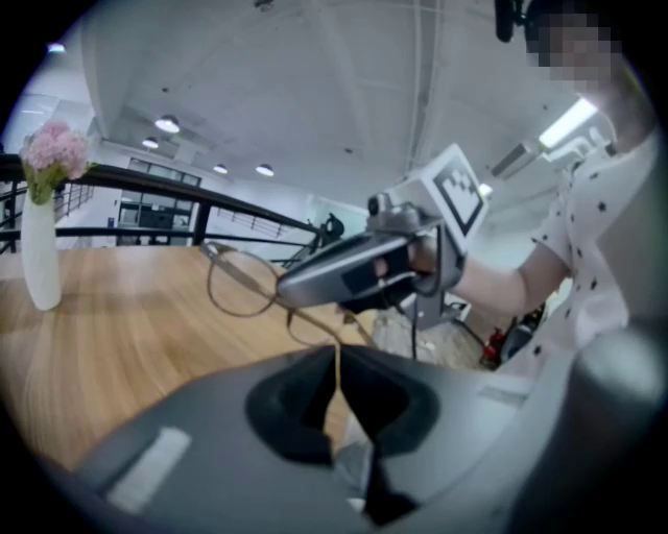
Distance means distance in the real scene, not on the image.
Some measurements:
The segment joining point (x=235, y=162) and point (x=249, y=222) has a length of two hundred twenty-seven centimetres.
Point (x=384, y=245) lies at roughly ten centimetres from the camera.
The photo places point (x=249, y=222) at a depth of five hundred one centimetres.
Point (x=383, y=241) and point (x=388, y=147) are four hundred fifteen centimetres apart.
Point (x=240, y=147) sits three hundred sixty-six centimetres from the camera.
